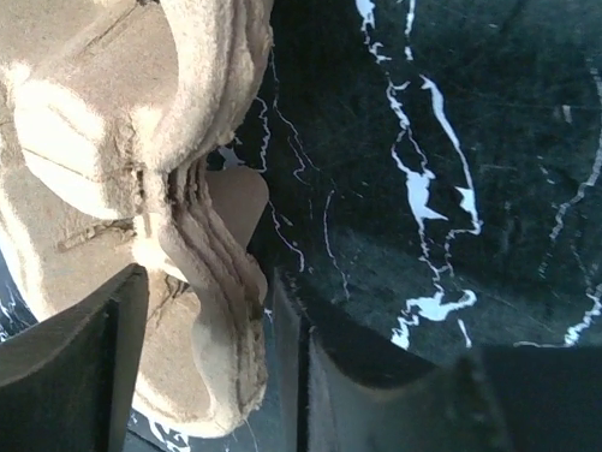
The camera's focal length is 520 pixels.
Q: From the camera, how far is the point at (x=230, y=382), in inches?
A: Roughly 5.9in.
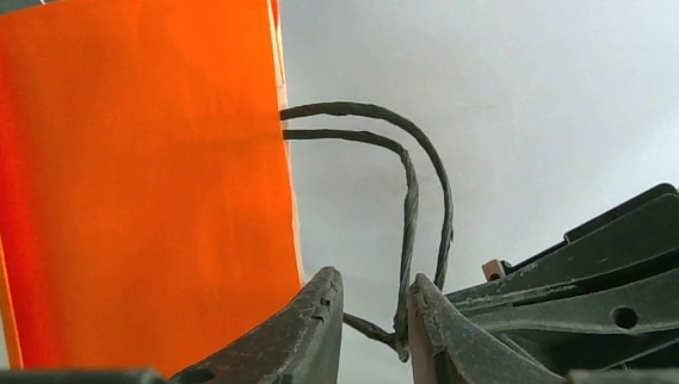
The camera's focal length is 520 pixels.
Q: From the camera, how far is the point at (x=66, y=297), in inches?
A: Roughly 9.6in.
